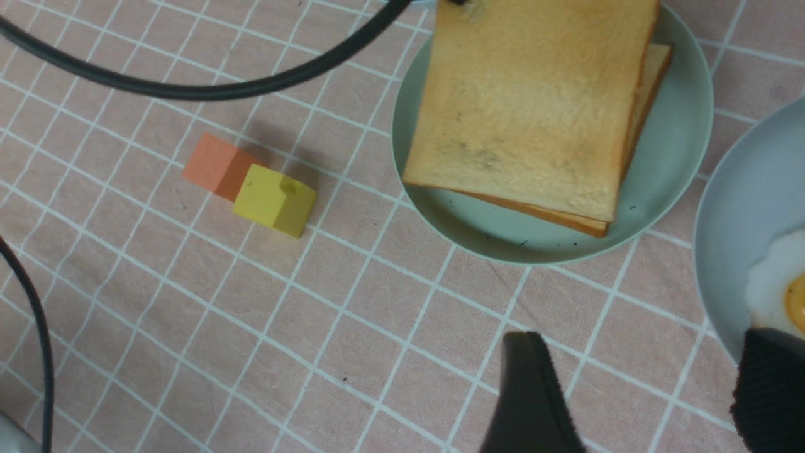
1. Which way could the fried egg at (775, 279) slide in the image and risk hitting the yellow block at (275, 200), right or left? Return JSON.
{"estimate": "left"}
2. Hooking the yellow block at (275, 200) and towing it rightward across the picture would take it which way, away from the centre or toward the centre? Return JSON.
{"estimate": "toward the centre"}
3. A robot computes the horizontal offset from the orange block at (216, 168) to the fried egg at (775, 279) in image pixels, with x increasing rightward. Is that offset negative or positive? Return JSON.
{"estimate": "positive"}
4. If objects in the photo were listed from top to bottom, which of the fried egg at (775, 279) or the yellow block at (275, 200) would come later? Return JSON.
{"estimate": "the fried egg"}
